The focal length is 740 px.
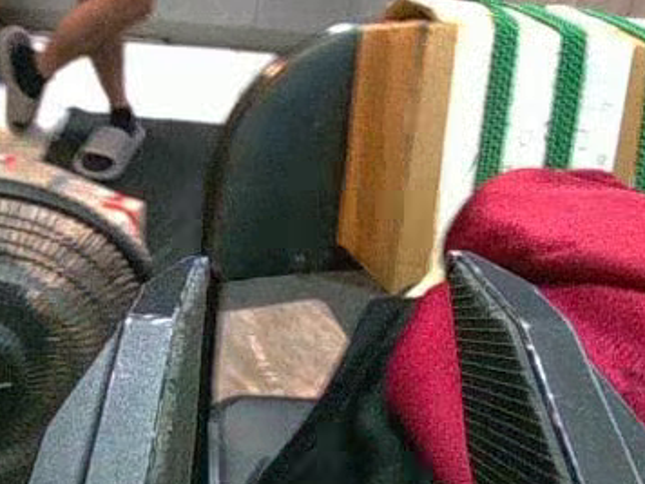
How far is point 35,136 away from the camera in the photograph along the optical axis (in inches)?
57.58

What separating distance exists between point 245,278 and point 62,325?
16.7 cm

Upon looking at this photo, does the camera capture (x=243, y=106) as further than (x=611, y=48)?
Yes

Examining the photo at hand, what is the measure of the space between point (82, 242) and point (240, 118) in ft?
0.542

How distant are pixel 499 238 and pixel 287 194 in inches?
8.55

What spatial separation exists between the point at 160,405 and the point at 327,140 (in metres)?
0.425

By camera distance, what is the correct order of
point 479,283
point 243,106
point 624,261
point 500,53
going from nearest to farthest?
point 479,283 → point 624,261 → point 500,53 → point 243,106

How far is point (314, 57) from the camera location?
0.480 meters

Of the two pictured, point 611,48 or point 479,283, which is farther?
point 611,48

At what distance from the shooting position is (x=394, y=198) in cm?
42.3

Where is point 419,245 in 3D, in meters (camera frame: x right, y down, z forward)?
(0.053, 0.002, 0.416)

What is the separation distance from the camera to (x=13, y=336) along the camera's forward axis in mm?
549

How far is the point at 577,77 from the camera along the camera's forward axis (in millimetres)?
412

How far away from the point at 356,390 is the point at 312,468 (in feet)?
0.102

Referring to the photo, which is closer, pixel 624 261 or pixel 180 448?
pixel 180 448

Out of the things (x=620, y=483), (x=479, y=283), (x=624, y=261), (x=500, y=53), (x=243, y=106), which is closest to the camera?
(x=620, y=483)

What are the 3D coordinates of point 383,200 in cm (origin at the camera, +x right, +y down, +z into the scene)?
(3.5, -2.5, 43.8)

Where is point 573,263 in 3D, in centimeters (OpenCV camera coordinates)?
(8.7, 0.7, 27.1)

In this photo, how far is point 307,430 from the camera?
26.9 cm

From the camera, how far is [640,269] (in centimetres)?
25.7

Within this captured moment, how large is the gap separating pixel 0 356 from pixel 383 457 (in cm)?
40.0

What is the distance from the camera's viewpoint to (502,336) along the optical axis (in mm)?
91

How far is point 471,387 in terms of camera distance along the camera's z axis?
10.2 cm
